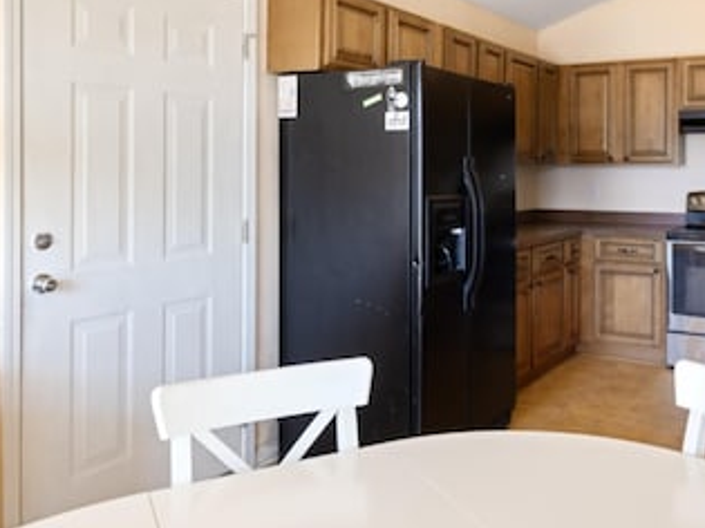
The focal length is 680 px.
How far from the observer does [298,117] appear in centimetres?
293

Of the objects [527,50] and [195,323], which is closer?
[195,323]

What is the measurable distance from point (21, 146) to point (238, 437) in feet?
4.69

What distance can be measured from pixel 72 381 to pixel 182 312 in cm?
44

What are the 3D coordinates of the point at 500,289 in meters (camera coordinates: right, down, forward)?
(0.71, 0.12, 3.20)

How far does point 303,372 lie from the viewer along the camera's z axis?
60.2 inches

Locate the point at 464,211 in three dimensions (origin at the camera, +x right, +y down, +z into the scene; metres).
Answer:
(0.48, -0.23, 2.86)

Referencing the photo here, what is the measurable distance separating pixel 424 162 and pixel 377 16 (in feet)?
2.97

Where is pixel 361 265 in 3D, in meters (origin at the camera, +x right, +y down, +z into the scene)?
(0.05, 0.00, 2.80)

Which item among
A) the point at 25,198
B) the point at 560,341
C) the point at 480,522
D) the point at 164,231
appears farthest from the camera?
the point at 560,341

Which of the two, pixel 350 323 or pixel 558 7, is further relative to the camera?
pixel 558 7

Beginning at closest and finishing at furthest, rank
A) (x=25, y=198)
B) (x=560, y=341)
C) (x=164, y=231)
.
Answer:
1. (x=25, y=198)
2. (x=164, y=231)
3. (x=560, y=341)

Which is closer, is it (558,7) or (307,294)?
(307,294)

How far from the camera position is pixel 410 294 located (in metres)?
2.68

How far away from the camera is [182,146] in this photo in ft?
8.79

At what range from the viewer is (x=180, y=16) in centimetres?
260

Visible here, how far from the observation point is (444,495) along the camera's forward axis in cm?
115

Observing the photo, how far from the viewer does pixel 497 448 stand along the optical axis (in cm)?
133

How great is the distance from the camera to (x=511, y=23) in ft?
15.3

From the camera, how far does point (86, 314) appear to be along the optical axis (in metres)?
2.48

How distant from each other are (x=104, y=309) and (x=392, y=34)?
67.9 inches

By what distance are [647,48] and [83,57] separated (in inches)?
149

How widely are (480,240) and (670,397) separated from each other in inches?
67.8
